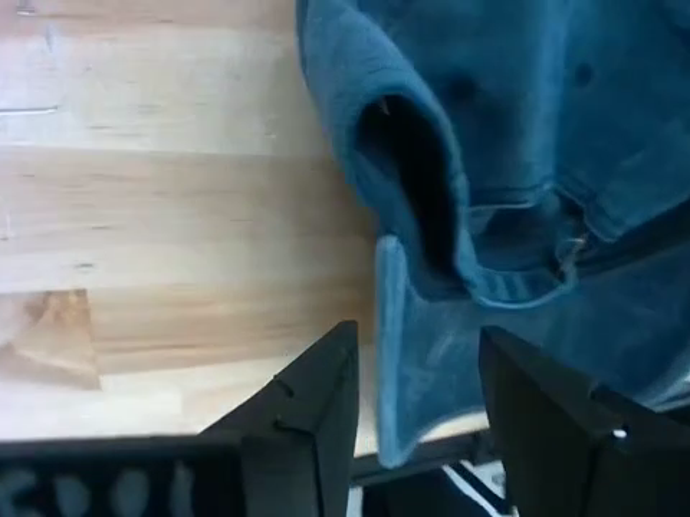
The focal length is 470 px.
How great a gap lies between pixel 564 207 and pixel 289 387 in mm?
153

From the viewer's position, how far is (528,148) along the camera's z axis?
0.166 meters

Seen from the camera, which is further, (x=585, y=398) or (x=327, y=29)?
(x=327, y=29)

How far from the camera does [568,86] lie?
6.73 inches

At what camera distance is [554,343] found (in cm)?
21.1

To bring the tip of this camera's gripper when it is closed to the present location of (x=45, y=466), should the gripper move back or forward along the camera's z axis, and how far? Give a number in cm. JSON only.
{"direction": "back", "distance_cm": 7.1}

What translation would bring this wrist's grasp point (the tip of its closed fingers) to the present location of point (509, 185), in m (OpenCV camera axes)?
(0.043, -0.048, 0.063)

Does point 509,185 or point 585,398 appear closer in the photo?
point 585,398

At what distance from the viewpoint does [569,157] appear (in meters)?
0.178

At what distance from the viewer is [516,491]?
0.270 feet

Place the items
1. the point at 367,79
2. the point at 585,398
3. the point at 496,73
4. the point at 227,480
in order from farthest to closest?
the point at 496,73, the point at 367,79, the point at 585,398, the point at 227,480

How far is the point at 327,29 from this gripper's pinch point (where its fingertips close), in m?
0.089

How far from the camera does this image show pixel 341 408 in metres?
0.078

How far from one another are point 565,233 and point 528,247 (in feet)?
0.053

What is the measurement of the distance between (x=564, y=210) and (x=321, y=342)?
0.136m

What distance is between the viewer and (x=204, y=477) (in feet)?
0.121

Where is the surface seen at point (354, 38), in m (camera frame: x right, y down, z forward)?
(0.003, -0.058, 0.123)

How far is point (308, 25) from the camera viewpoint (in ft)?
0.444

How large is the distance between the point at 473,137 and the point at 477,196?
0.022 meters

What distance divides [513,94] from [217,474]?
0.162 metres

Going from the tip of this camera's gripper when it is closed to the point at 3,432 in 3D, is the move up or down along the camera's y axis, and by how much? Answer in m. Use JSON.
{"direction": "down", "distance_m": 0.043}

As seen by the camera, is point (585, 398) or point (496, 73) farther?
point (496, 73)

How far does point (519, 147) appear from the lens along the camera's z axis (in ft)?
0.546

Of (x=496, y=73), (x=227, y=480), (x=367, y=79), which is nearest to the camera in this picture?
(x=227, y=480)

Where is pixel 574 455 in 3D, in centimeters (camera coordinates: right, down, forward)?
(3.2, 2.8, 6.3)

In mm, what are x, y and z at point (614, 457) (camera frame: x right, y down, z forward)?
(33, 24, 53)
